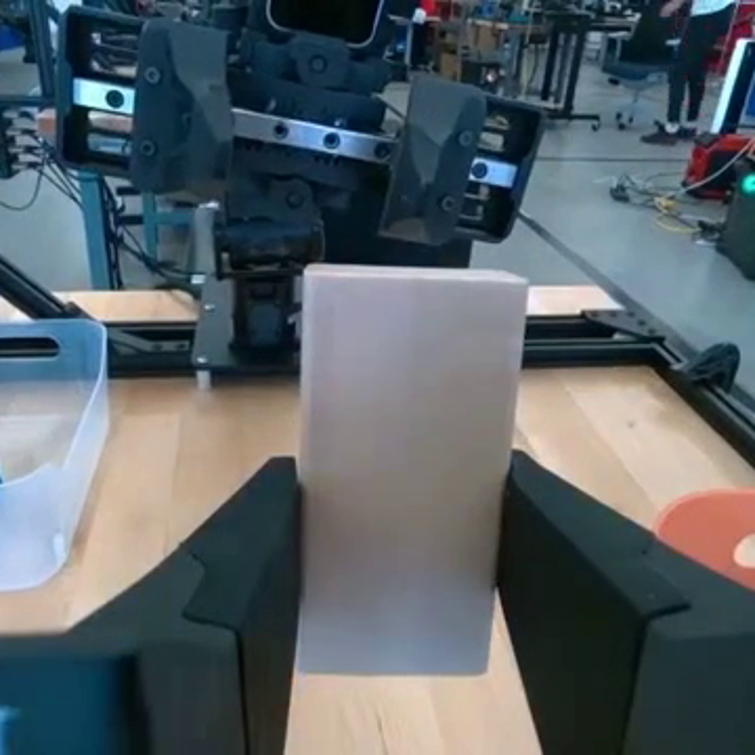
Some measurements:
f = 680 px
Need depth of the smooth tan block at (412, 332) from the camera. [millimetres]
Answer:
around 92 millimetres
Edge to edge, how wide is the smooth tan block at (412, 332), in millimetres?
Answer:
around 29 millimetres
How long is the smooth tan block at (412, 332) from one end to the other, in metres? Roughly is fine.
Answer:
around 0.06 metres
